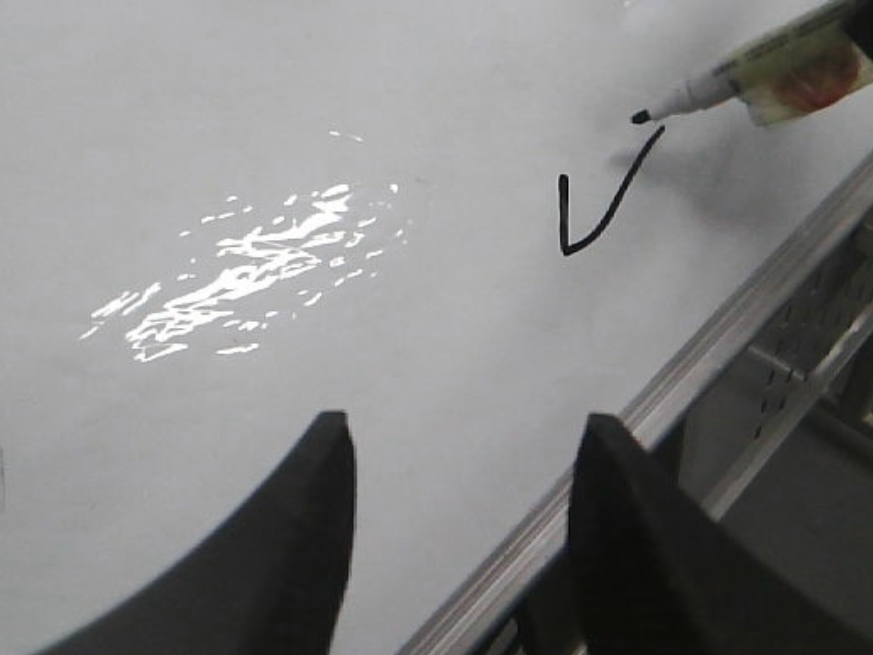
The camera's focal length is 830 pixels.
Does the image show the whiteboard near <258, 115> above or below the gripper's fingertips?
In the image, the whiteboard near <258, 115> is above the gripper's fingertips.

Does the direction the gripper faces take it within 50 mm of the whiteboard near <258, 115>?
nope

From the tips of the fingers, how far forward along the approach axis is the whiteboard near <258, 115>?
170 mm or so.

